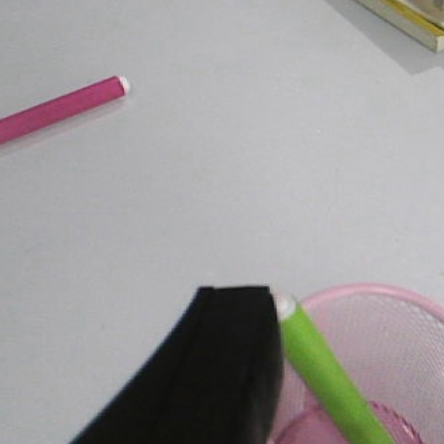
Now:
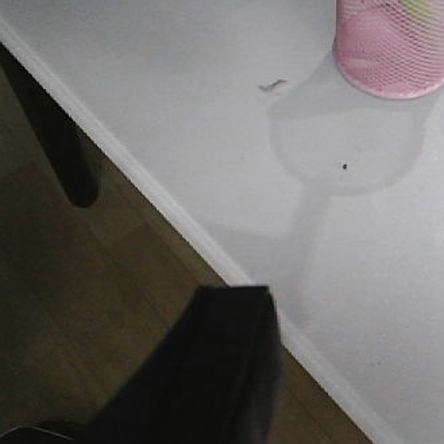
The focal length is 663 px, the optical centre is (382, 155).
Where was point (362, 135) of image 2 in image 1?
out of view
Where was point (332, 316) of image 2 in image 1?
out of view
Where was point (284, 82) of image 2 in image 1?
out of view
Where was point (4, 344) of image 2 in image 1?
out of view
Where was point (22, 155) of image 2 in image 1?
out of view
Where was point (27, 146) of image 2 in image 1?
out of view
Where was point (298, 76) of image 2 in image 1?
out of view
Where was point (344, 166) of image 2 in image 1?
out of view
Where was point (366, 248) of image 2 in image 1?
out of view
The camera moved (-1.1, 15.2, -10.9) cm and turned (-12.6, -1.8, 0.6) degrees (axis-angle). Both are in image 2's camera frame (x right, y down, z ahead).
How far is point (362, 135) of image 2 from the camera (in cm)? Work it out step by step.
In image 1: out of view, so can't triangulate
Depth by eye ≈ 40.8 cm
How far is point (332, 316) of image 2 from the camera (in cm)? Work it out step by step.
In image 1: out of view, so can't triangulate
Depth by eye ≈ 34.4 cm
